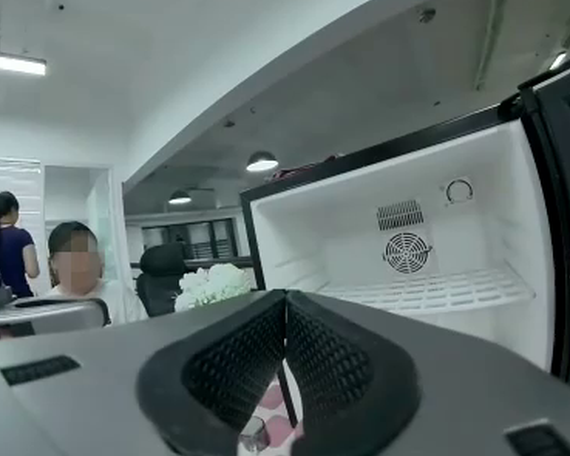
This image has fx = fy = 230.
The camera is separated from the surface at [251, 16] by 125.7 cm.
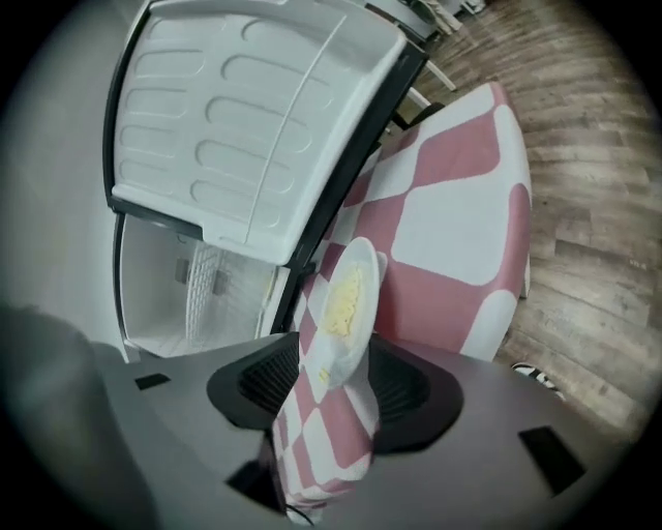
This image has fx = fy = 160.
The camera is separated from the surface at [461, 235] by 8.6 cm.
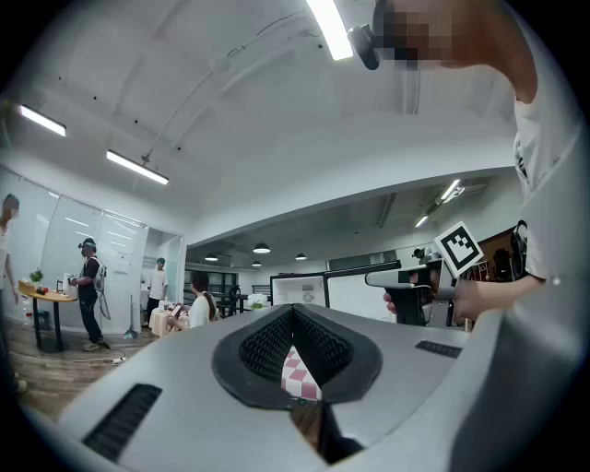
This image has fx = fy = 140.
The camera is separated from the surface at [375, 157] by 161.3 cm.
